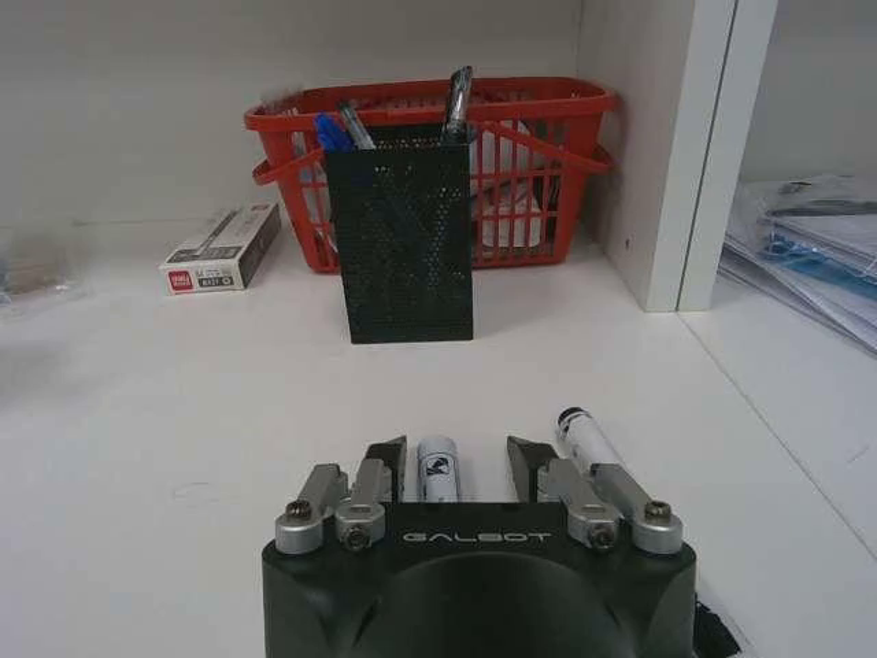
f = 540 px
Question: From end to end, how long is the dark holder at (400, 195)?
(1) 56.4 cm (2) 27.1 cm (3) 13.0 cm (4) 6.2 cm
Answer: 3

Question: In this picture, how far from the camera is the small box at (221, 257)?
(1) 38.8 cm (2) 55.1 cm
Answer: 1

Question: I'm curious how wide the dark holder at (400, 195) is.
(1) 6.9 cm (2) 15.2 cm
Answer: 1

Question: From the camera, how far is the dark holder at (400, 195)?
(1) 40.0 cm (2) 12.0 cm (3) 17.9 cm (4) 26.8 cm
Answer: 4

